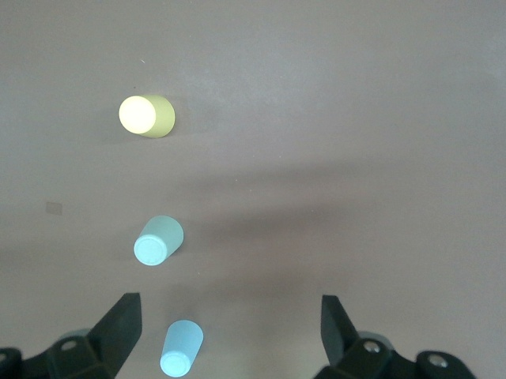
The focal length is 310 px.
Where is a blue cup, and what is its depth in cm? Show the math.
Position in the image: (183, 347)
Endpoints: (164, 343), (197, 354)
Size in the image = sqrt((197 - 164)**2 + (354 - 343)**2) = 35 px
Physical size ~ 6.6 cm
Depth = focal length * physical size / size in the image = 310 * 6.6 / 35 = 58.5 cm
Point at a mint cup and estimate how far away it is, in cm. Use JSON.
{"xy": [158, 241], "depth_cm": 49.7}
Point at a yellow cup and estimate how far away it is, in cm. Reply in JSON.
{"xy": [146, 116], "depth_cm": 46.5}
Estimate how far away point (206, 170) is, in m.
0.564
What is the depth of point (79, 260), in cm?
60.2
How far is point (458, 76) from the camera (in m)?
0.529
